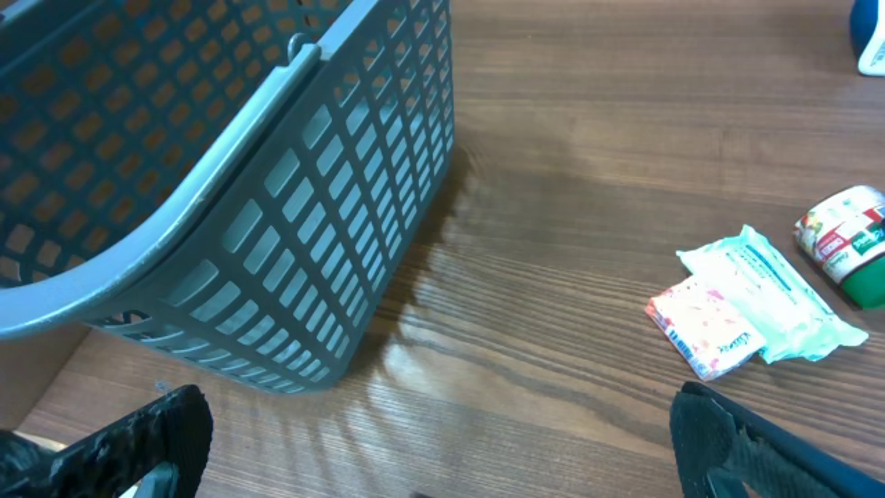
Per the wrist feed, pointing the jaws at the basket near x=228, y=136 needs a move up.
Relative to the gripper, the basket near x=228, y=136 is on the left.
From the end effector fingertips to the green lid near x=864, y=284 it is 0.415 metres.
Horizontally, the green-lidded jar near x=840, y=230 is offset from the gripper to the right.
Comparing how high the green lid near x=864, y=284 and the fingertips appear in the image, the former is higher.
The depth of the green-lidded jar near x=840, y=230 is 0.360 metres.
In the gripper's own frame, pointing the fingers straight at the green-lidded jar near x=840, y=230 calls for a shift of 0.321 metres right and 0.071 metres down.
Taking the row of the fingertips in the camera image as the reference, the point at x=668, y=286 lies above it.
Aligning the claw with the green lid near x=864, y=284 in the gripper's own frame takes 0.329 metres right and 0.104 metres down.
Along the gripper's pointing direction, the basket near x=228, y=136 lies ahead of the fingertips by 0.116 metres.
